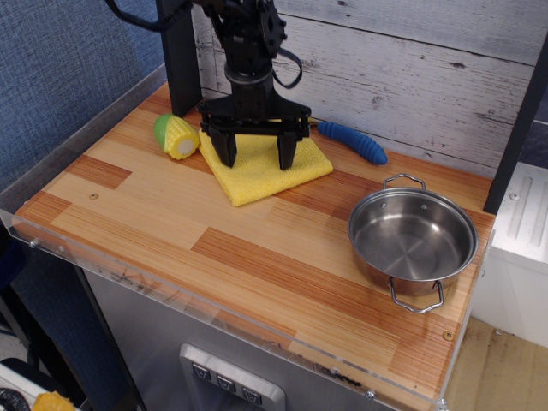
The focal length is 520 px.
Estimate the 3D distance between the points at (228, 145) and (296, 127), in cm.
7.1
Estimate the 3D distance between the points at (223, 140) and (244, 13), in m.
0.146
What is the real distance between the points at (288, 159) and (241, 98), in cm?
8.1
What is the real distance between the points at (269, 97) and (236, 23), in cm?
7.5
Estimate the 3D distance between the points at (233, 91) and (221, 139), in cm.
5.8
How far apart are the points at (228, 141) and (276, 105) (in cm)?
6.0
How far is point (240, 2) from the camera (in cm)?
34.5
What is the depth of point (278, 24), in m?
0.405
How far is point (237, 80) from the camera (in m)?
0.418
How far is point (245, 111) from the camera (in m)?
0.453
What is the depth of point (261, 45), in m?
0.404
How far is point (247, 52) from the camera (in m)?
0.401
